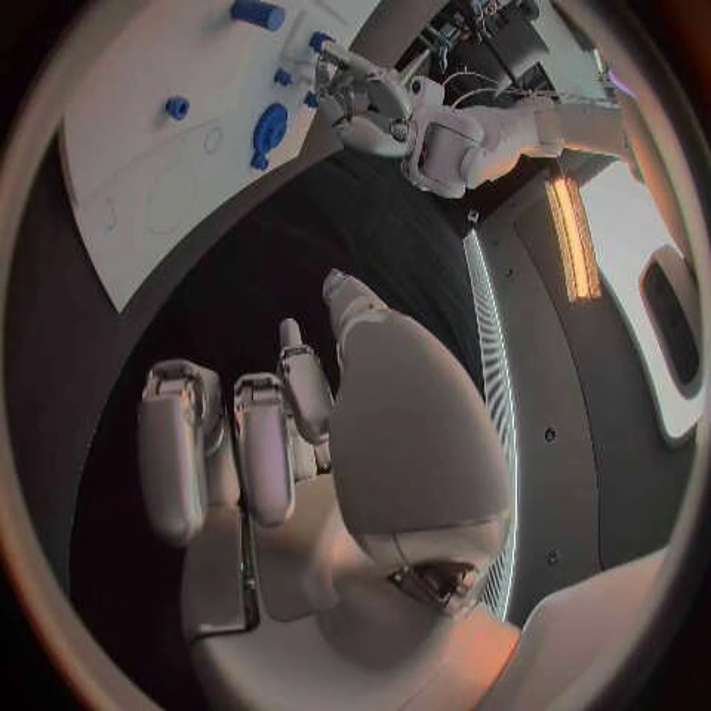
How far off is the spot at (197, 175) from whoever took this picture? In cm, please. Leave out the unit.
13.9
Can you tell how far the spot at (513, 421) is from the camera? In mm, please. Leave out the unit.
1149
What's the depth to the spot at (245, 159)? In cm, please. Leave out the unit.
19.7
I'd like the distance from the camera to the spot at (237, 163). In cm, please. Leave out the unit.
19.0
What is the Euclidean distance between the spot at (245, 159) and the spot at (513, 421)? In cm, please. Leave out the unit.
174.7
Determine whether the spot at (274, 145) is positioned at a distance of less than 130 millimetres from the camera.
no
